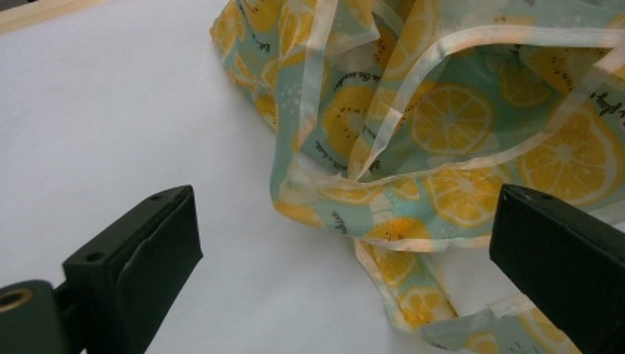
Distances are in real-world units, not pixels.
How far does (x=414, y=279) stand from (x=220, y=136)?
18.4cm

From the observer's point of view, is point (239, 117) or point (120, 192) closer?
point (120, 192)

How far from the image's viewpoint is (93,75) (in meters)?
0.285

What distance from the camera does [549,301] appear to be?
72 millimetres

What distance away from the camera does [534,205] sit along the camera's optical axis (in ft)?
0.249

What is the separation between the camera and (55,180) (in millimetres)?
235

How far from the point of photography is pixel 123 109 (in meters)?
0.269

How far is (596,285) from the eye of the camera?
0.198 feet

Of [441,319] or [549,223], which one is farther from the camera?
[441,319]

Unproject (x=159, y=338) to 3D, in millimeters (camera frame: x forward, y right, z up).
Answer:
(194, -94, -99)

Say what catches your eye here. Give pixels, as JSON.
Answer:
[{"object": "pale binding strip", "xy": [417, 70]}]

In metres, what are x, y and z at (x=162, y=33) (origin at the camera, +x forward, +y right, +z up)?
(0.315, -0.149, 0.143)

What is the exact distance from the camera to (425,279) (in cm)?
21.5

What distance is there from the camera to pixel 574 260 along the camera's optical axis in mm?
64

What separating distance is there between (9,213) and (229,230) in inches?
6.00

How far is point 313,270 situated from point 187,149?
5.38 inches

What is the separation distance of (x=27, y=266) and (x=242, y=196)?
144mm

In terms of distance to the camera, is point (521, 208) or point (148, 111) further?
point (148, 111)
